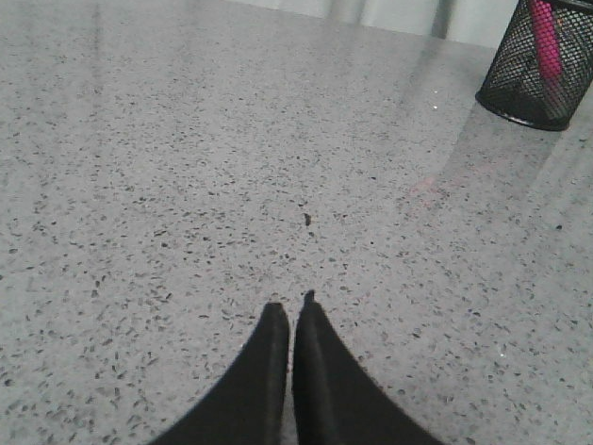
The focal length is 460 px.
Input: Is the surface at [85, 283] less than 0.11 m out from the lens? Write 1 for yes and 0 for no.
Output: 0
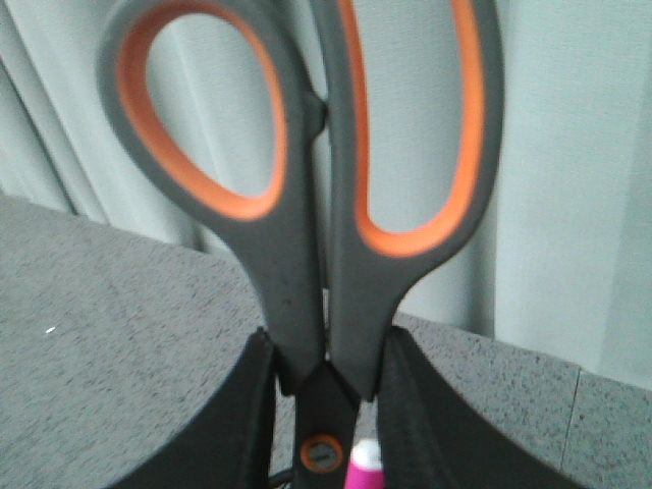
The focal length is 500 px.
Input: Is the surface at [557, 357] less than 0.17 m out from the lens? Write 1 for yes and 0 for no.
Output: 0
